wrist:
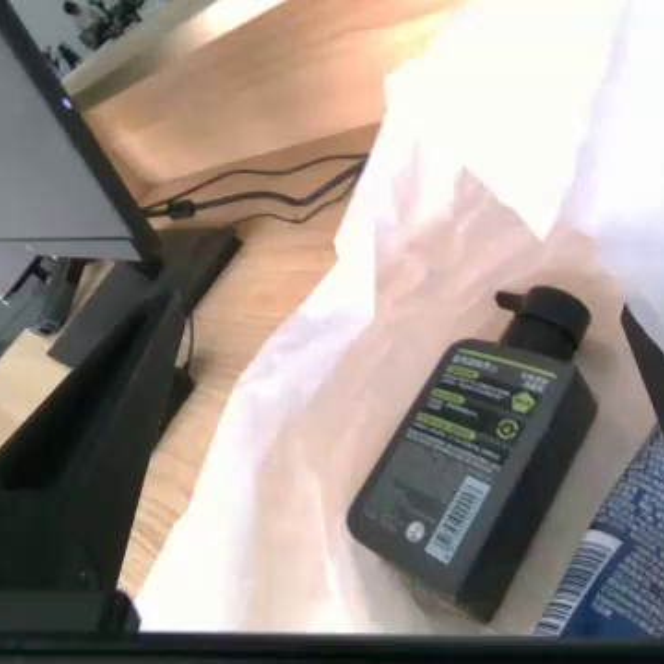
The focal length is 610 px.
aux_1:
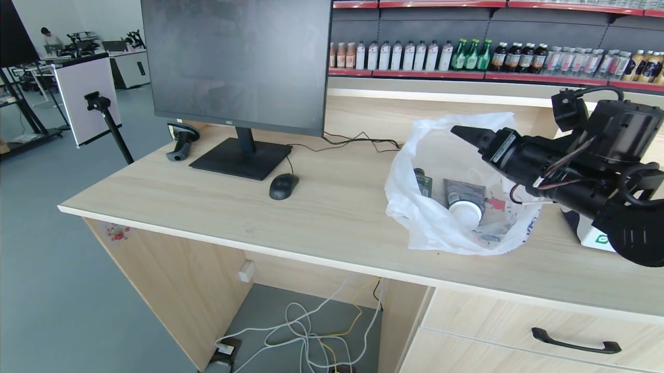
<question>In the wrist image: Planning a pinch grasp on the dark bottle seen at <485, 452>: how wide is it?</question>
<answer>approximately 7.0 cm</answer>
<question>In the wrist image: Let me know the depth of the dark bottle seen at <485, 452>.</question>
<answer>approximately 24.1 cm</answer>
